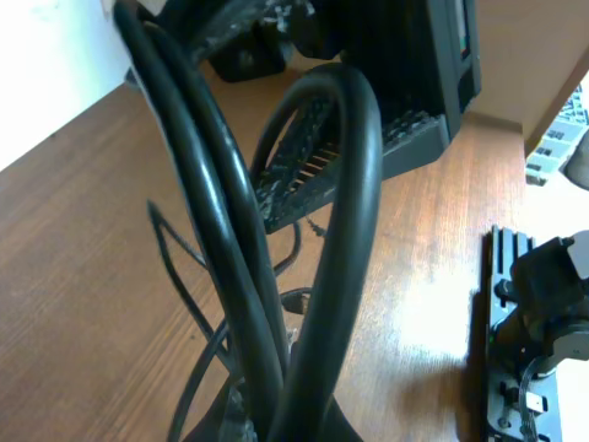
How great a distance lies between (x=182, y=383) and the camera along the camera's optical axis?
41.7cm

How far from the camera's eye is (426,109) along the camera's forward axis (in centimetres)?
15.0

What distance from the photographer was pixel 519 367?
1.388 ft

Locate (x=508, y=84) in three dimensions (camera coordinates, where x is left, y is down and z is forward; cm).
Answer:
(-41.8, -26.7, 78.4)

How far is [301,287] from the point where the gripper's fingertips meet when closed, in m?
0.42

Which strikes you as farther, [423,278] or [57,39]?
[57,39]

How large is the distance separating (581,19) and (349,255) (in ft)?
2.75

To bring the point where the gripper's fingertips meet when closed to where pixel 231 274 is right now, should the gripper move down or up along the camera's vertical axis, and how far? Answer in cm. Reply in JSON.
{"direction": "up", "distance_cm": 2.4}

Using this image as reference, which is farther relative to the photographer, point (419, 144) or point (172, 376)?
point (172, 376)

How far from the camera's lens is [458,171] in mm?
706

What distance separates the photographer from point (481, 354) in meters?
0.47

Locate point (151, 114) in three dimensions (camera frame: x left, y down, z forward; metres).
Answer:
(0.275, -0.203, 0.757)

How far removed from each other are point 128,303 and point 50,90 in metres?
0.43

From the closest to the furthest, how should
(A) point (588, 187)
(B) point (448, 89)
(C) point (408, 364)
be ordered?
(B) point (448, 89), (C) point (408, 364), (A) point (588, 187)

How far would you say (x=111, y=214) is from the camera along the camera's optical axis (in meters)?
0.57

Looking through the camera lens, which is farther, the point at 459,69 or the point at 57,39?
the point at 57,39

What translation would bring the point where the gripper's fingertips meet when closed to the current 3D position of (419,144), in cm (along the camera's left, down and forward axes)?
(-5.0, -6.2, 5.4)

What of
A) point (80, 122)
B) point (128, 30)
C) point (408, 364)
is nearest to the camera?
point (128, 30)

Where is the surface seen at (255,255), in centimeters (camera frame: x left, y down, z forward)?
(0.8, 0.7, 8.3)

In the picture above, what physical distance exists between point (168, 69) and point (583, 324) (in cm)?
39.6

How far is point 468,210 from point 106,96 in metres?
0.71

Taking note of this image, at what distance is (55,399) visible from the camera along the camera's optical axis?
0.40 m

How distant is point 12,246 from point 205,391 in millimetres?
337

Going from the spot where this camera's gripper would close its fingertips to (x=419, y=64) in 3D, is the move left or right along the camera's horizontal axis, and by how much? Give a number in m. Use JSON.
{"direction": "right", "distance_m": 0.046}

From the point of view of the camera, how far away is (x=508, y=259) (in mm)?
546

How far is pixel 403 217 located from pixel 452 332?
0.625 feet

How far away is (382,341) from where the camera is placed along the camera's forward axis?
0.47 m
